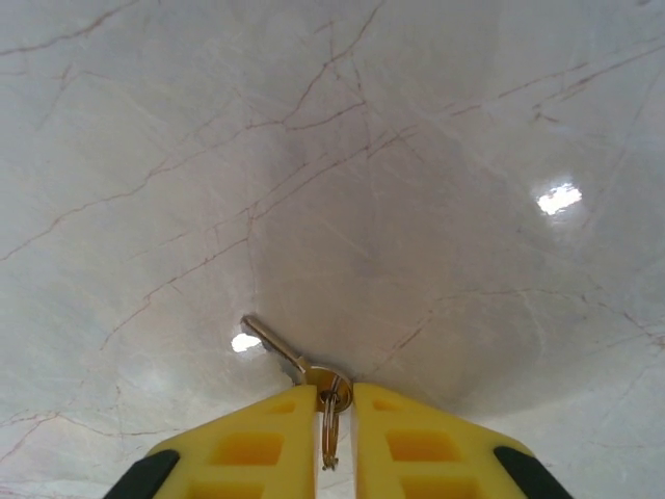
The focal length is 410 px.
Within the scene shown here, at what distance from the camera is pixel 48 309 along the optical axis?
9.3cm

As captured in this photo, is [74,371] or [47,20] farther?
[74,371]

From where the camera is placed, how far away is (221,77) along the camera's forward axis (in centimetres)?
6.6

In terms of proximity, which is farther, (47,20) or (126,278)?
(126,278)

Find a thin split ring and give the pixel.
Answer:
(329,428)

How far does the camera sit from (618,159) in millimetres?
64

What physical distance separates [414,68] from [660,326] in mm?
65

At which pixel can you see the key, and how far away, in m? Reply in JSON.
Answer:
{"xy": [273, 346], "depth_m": 0.088}

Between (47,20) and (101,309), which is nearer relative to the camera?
(47,20)

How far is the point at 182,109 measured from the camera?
69 mm

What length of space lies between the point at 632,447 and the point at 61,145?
0.132 meters

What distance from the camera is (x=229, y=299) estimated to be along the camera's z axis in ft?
0.279

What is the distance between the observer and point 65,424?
0.111 m

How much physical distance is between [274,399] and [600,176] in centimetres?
7.1

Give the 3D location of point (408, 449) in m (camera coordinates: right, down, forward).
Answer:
(0.014, 0.035, 0.072)

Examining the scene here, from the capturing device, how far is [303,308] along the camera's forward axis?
0.084 metres

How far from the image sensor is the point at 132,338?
0.093m

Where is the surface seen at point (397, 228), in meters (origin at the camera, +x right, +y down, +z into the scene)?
(0.013, -0.004, 0.073)
